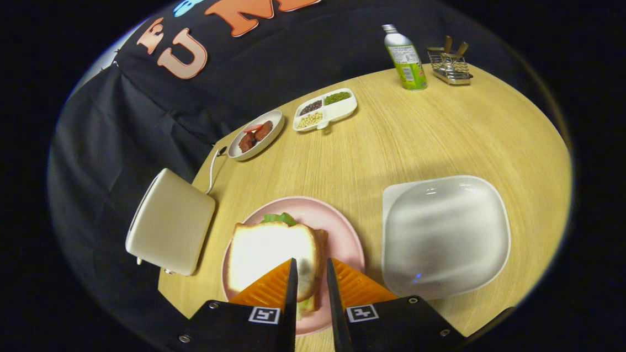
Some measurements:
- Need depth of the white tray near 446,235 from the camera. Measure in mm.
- 126 mm
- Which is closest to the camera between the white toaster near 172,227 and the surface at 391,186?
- The surface at 391,186
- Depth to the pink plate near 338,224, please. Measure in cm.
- 18.7 cm
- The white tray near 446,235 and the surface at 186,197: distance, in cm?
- 42.8 cm
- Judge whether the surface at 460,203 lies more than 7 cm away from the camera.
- Yep
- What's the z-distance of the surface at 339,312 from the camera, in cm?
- 6.5 cm
